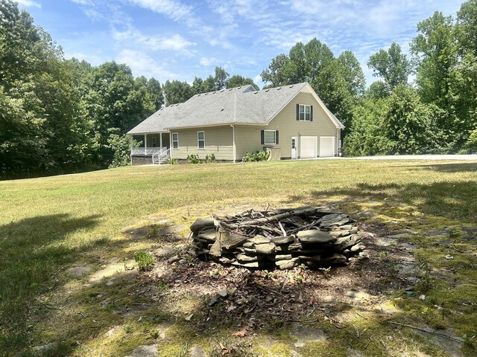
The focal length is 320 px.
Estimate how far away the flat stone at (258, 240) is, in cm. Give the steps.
Opposite edges: (248, 240), (268, 238)
True size: about 18.1 cm
Apparent size = sqrt((268 - 248)^2 + (240 - 238)^2) = 20 px
Distance from the camera = focal length * true size / apparent size = 320 * 18.1 / 20 = 289.6 cm
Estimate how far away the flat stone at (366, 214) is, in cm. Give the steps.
Opposite edges: (357, 214), (374, 214)
True size: about 25.0 cm
Apparent size = 374 - 357 = 17 px
Distance from the camera = focal length * true size / apparent size = 320 * 25.0 / 17 = 470.6 cm
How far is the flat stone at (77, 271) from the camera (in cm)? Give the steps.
Opposite edges: (66, 273), (91, 269)
True size: about 25.0 cm
Apparent size = sqrt((91 - 66)^2 + (273 - 269)^2) = 25 px
Distance from the camera = focal length * true size / apparent size = 320 * 25.0 / 25 = 320.0 cm
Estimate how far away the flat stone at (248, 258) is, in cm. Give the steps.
Opposite edges: (235, 256), (262, 258)
True size: about 23.2 cm
Apparent size = sqrt((262 - 235)^2 + (258 - 256)^2) = 27 px
Distance from the camera = focal length * true size / apparent size = 320 * 23.2 / 27 = 275.0 cm
